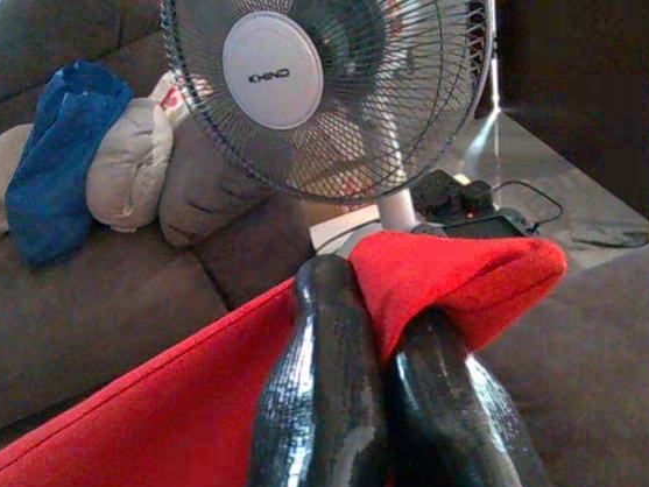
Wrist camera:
**depth relative to the camera, the fan vs the pillow at 132,160: farther or closer?**
Closer

**Does the pillow at 132,160 have a width above 6 centimeters? True or false?**
True

**From the camera's view, to reach the red cloth at 139,453, which way must the fan travel horizontally?**
Left

**which direction does the fan need to be dragged to reach the pillow at 132,160, right or left?**
Left

**Relative to the camera, is the red cloth at 139,453 closer or farther than the fan?**
Closer

**The fan is the goal: which vertical direction on screen gets the red cloth at 139,453 there?**
Up

**In this photo, which way must the pillow at 132,160 travel vertically to reach the red cloth at 139,453: up or down?**
Down

